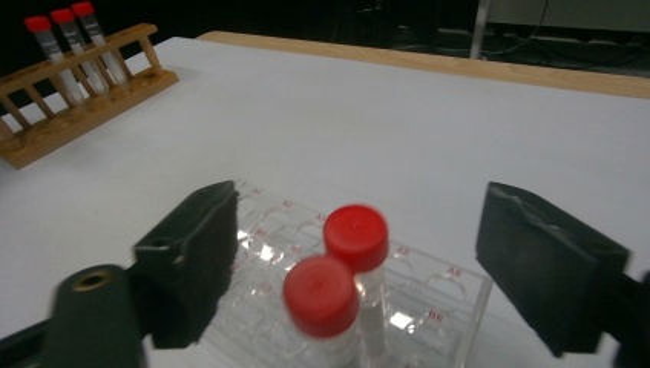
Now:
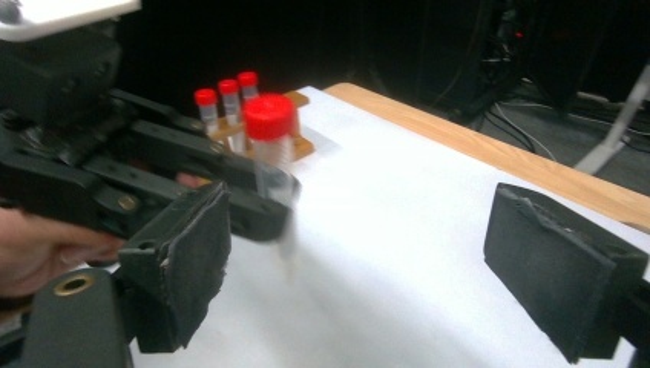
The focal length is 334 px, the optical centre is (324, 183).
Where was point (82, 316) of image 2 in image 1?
on the gripper
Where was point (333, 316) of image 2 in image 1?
[197, 175]
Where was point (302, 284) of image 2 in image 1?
[171, 164]
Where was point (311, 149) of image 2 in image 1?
[175, 78]
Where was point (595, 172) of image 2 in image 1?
hidden
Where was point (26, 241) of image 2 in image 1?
out of view
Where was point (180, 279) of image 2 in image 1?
on the gripper
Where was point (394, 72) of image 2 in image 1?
[280, 36]
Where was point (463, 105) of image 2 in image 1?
hidden
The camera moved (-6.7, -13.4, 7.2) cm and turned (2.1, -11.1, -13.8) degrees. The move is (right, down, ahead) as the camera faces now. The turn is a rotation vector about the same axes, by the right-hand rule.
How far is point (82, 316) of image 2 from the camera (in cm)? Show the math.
Same point in image 1: it moves with the camera, so can't triangulate
Depth by eye ≈ 5.2 cm
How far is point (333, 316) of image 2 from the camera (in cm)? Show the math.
Same point in image 1: (197, 175)
Lens distortion: small
Without the rotation = (197, 175) rotated by (-2.1, 11.1, 13.8) degrees = (270, 166)
Parallax in y = 166 − 316 = -150 px
Pixels from centre = 166 − 183 = -17 px
Depth = (focal length × move down − pixels from centre × move ahead) / parallax = (334 × (-13.4) − (-17) × 7.2) / (-150) = (-4475.6 − (-122.4)) / (-150) = -4353.2 / (-150) = 29.0 cm
